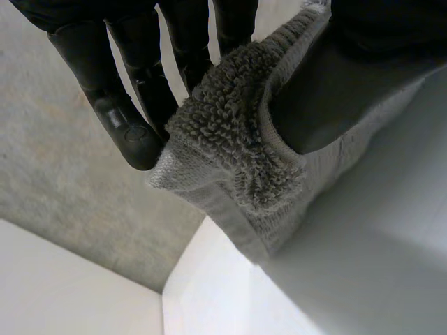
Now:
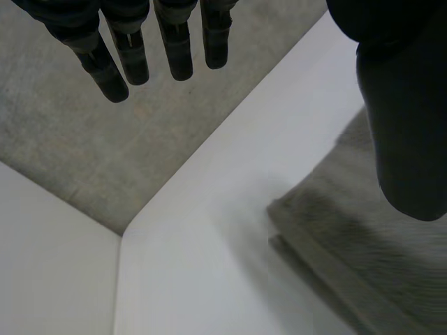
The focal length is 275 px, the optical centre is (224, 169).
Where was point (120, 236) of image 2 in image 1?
[160, 294]
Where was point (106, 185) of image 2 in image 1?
[142, 250]
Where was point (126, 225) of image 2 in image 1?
[163, 283]
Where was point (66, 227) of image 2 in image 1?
[114, 292]
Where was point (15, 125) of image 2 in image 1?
[64, 212]
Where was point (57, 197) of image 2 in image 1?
[103, 267]
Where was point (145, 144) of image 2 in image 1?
[169, 207]
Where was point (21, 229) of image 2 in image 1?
[79, 298]
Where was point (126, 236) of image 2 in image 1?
[166, 293]
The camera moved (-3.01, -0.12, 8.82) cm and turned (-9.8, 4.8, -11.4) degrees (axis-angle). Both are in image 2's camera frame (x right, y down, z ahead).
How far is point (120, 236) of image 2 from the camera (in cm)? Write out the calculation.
Match in image 1: (160, 294)
Lens distortion: small
Without the rotation = (160, 294) rotated by (9.8, -4.8, 11.4) degrees = (121, 227)
Disparity in y = 227 - 236 = -9 px, too small to triangulate
Depth by eye ≈ 63.7 cm
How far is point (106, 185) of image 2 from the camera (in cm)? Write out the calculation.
Match in image 1: (142, 250)
Lens distortion: small
Without the rotation = (142, 250) rotated by (9.8, -4.8, 11.4) degrees = (109, 183)
Disparity in x = 109 - 106 = 3 px, too small to triangulate
Depth by eye ≈ 60.6 cm
